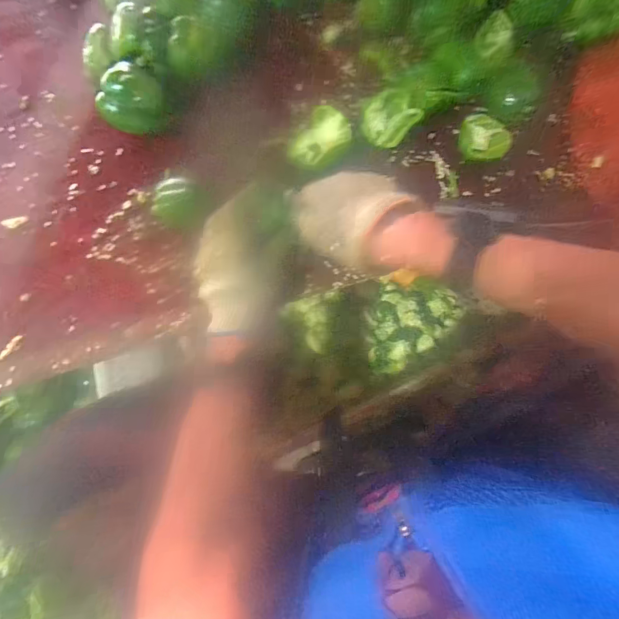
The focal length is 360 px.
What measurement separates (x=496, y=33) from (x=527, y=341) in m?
0.43

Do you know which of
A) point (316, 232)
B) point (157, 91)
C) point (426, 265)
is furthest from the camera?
point (157, 91)

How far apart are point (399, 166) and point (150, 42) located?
339 mm

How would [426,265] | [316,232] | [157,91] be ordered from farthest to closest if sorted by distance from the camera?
[157,91] > [316,232] > [426,265]

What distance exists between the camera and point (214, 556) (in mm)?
275

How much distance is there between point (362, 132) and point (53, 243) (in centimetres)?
41.7

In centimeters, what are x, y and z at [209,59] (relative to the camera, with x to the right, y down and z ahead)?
(-12.2, -30.4, 43.7)

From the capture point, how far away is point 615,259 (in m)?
0.33

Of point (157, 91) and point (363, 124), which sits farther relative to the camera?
point (363, 124)

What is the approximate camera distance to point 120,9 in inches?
16.33

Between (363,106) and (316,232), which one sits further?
(363,106)

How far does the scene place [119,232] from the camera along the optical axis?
17.76 inches

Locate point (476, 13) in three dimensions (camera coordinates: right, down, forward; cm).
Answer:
(22.6, -40.1, 48.5)

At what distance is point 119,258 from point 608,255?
1.735 feet

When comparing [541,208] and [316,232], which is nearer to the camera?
[316,232]

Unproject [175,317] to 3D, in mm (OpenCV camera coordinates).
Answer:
(-165, 10, 441)

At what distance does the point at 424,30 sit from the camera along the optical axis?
1.623 feet

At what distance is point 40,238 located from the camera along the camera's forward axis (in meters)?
0.44

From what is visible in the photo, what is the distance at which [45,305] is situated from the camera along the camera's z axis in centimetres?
42.8

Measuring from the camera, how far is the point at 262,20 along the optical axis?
1.578ft

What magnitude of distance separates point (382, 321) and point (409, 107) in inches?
13.92

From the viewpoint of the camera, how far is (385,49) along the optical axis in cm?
50.4

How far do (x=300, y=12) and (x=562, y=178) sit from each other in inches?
16.69
